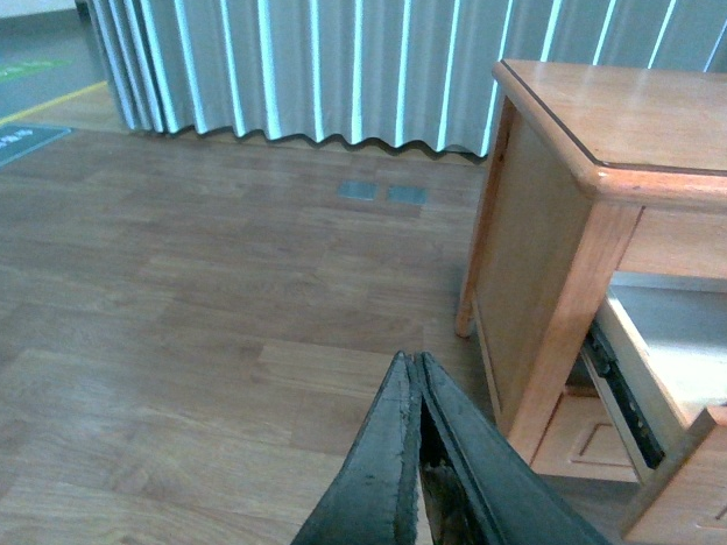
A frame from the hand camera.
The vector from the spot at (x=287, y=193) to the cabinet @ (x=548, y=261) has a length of 1.18 meters.
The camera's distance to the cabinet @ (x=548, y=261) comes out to 0.46 meters.
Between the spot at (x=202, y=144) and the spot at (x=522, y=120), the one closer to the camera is the spot at (x=522, y=120).
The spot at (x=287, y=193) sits 1.53 meters from the camera.
